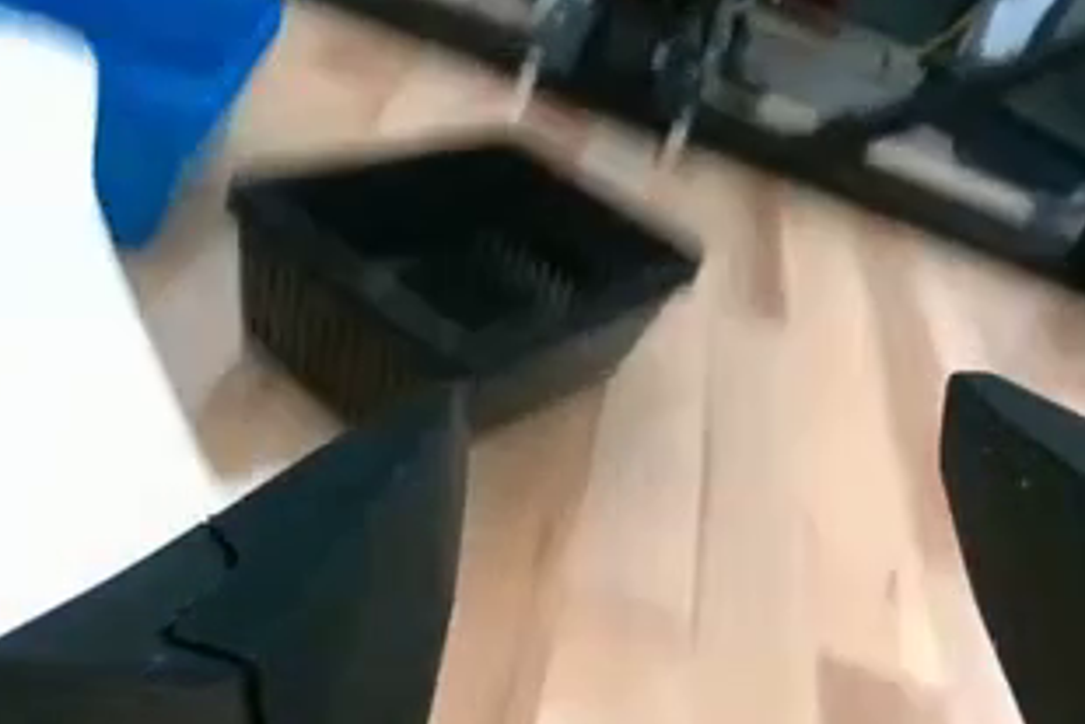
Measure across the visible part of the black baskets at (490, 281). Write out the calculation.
Real size ≈ 16.8 cm
Edge pixels: (243, 281), (687, 281)
Size in the image = 687 - 243 = 444 px
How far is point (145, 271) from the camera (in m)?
0.43
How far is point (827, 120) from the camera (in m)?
0.79
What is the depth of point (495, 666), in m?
0.32
